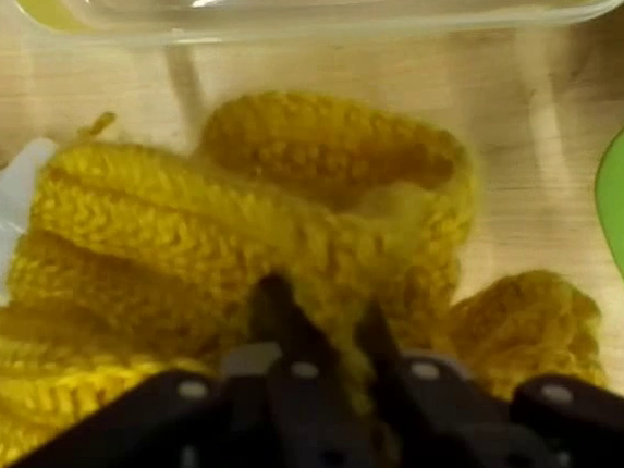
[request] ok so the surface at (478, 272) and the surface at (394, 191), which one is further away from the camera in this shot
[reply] It would be the surface at (478, 272).
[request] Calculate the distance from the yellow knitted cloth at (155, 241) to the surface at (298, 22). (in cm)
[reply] Close to 18.5cm.
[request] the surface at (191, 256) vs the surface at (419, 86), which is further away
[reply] Probably the surface at (419, 86).
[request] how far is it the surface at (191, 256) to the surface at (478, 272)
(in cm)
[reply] ~22.1cm
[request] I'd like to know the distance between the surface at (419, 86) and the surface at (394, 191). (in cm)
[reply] I get 18.2cm.
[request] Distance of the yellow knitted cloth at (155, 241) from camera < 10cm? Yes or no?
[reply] No.
